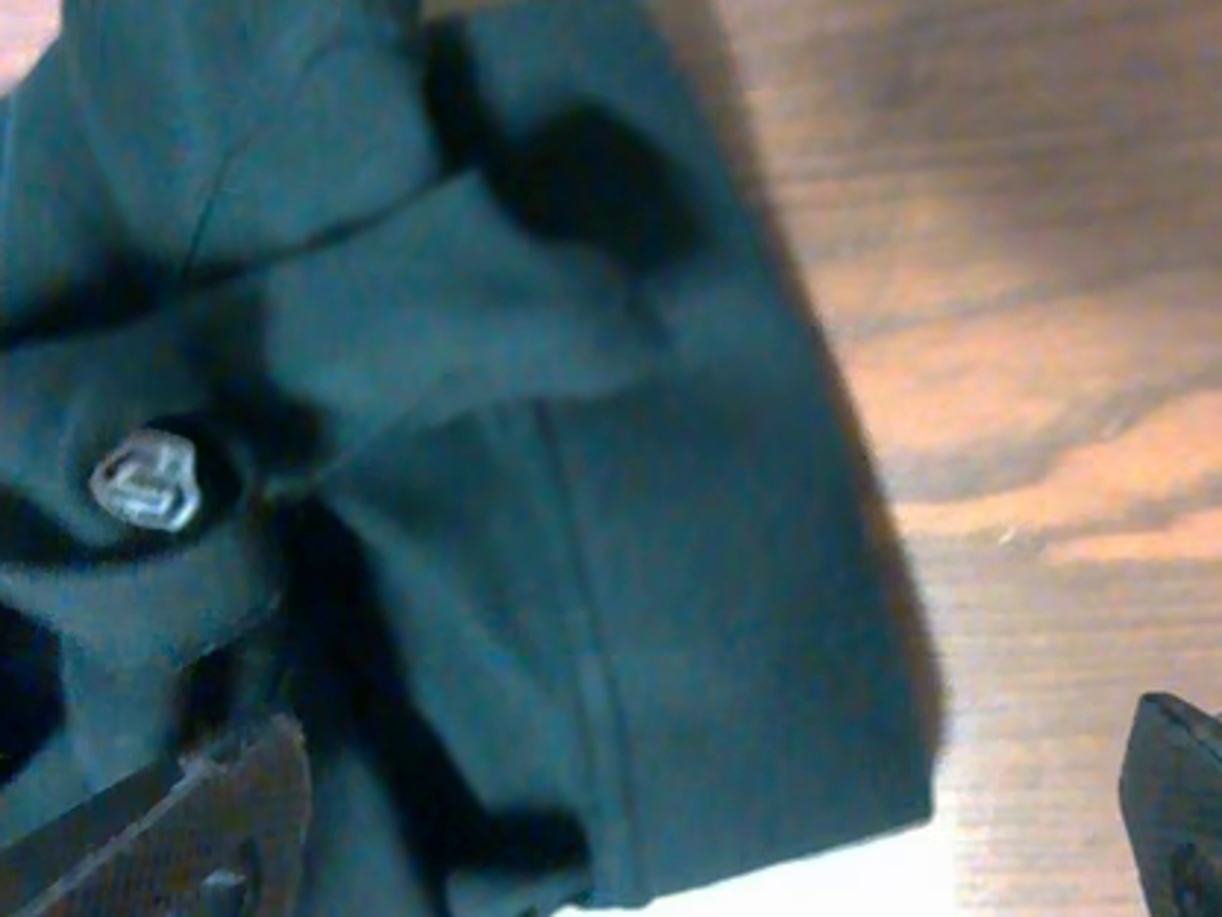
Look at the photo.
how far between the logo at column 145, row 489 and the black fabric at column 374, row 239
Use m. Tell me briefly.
Just about 0.058 m.
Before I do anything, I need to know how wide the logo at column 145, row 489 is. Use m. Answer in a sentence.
I'd estimate 0.017 m.
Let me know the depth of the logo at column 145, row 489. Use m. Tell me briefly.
Around 0.163 m.
